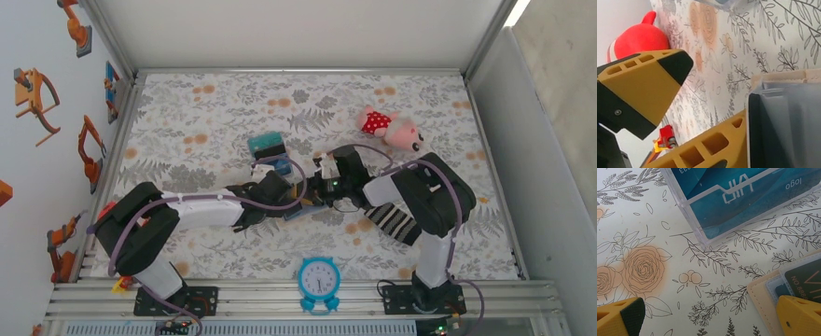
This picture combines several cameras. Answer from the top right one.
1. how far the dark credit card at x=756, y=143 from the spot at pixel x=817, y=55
43 mm
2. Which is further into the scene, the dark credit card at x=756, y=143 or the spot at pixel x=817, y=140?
The dark credit card at x=756, y=143
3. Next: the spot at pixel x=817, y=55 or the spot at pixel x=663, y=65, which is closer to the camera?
The spot at pixel x=817, y=55
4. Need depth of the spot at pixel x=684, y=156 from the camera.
116 mm
